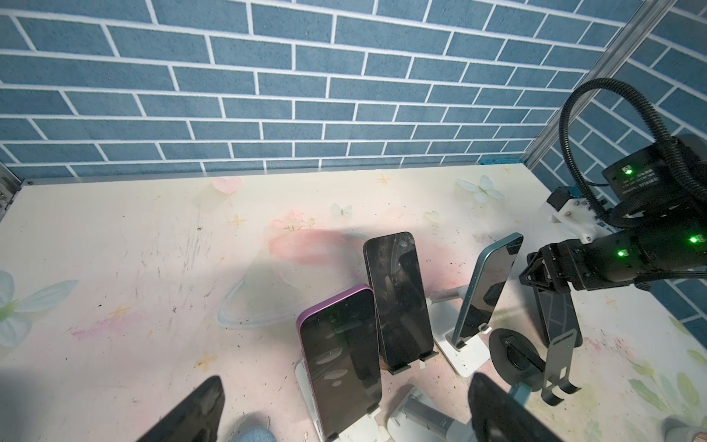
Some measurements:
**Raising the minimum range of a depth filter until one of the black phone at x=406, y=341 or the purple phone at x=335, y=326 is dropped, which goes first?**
the purple phone

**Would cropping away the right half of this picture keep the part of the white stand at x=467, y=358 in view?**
no

